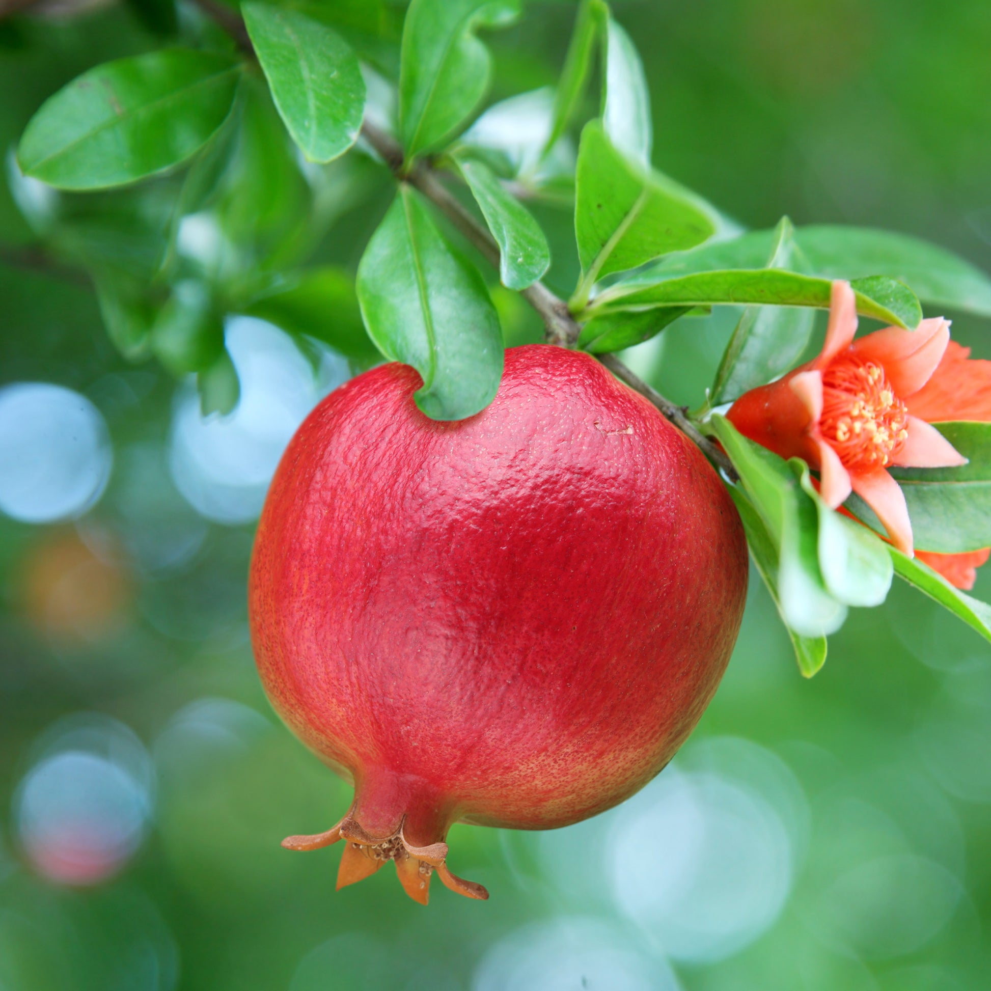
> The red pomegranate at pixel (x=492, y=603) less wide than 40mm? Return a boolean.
false
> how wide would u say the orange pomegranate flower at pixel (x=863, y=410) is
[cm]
My estimate is 4cm.
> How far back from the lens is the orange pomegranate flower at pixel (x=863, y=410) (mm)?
Around 211mm.
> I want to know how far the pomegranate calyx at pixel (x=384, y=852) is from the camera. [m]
Roughly 0.22m from the viewpoint.
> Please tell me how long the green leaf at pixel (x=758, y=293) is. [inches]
It's about 2in long.
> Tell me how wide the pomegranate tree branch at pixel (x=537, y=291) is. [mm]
Roughly 4mm.
